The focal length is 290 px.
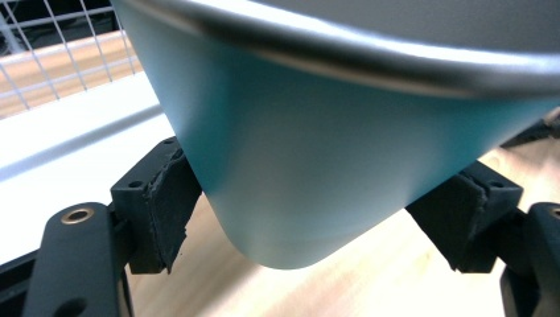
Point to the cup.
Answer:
[317, 144]

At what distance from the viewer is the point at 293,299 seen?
18.5cm

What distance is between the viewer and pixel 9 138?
236 mm

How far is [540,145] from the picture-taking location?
32.1 cm

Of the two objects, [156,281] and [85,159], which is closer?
[156,281]

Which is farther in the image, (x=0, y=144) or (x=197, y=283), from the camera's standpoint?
(x=0, y=144)

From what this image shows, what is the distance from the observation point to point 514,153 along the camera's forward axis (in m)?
0.307

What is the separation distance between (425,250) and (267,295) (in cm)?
12.5

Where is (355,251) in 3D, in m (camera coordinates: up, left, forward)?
(-0.069, -0.056, 0.212)

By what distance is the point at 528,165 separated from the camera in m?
0.297

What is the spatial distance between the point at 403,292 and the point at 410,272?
0.054ft

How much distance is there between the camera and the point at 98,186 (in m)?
0.214

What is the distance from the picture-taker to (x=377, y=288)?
195 millimetres

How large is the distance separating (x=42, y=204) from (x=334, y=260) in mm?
210

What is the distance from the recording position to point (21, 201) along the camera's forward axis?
0.653 feet

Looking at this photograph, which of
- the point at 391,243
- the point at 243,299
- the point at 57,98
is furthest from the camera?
the point at 57,98

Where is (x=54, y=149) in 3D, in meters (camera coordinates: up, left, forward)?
(0.007, 0.183, 0.231)

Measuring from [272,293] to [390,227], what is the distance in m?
0.107
